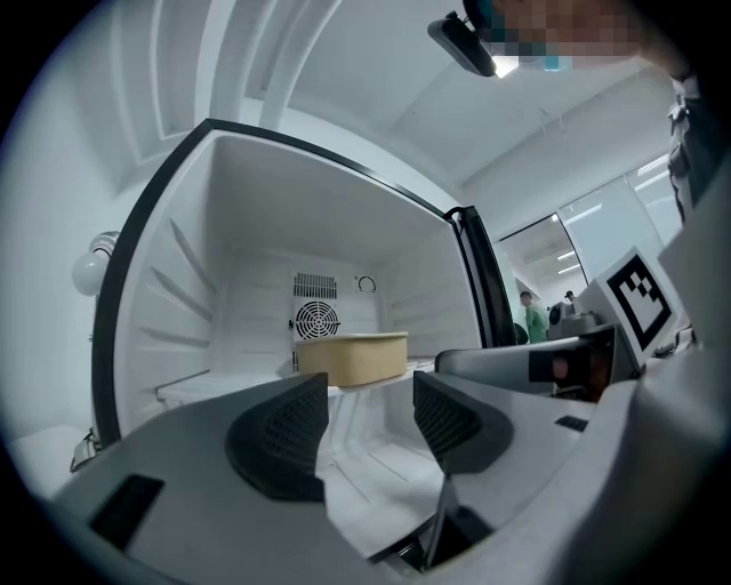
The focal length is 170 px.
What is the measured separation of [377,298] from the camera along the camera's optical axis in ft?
1.37

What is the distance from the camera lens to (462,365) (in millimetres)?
108

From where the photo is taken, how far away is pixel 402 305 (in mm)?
375

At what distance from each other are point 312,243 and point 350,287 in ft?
0.41

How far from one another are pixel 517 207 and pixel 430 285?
2635 mm

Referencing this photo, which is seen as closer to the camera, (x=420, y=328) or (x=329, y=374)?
(x=329, y=374)

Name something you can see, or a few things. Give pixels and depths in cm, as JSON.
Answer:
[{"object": "container", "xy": [352, 357], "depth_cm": 14.8}]

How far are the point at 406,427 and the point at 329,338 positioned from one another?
0.31 m

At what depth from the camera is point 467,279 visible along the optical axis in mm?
267

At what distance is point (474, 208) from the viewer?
0.911ft

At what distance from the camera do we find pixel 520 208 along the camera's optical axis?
1.74 metres

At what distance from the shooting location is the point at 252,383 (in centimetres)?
22.6

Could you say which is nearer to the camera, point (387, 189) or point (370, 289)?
point (387, 189)

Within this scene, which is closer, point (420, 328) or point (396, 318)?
point (420, 328)

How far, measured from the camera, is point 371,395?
1.092ft

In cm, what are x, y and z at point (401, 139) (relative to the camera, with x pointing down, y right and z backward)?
(-180.8, 38.5, -164.1)

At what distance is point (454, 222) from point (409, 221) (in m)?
0.10

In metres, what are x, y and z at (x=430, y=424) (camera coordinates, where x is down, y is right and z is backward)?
(0.066, 0.030, -0.071)
